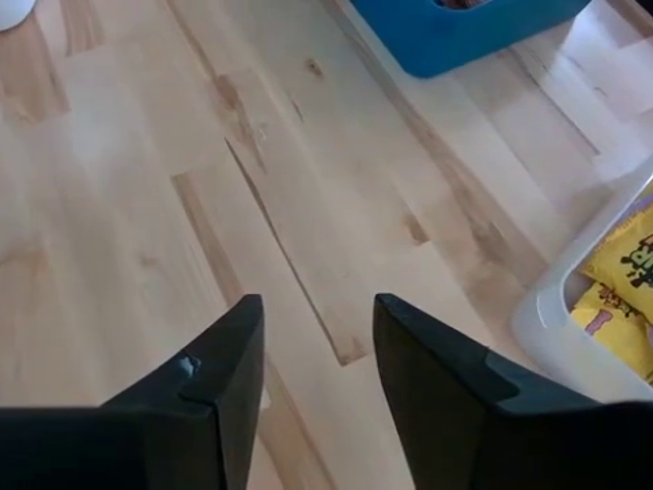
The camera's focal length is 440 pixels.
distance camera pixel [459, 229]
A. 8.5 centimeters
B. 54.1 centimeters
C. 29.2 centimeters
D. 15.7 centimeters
C
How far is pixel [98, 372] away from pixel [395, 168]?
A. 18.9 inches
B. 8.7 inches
B
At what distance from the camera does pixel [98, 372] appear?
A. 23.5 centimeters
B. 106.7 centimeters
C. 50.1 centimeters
A
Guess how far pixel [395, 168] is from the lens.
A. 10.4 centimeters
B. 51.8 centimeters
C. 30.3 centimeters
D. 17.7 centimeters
C
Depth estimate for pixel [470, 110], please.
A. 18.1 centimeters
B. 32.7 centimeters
B
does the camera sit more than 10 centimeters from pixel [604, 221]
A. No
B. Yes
B
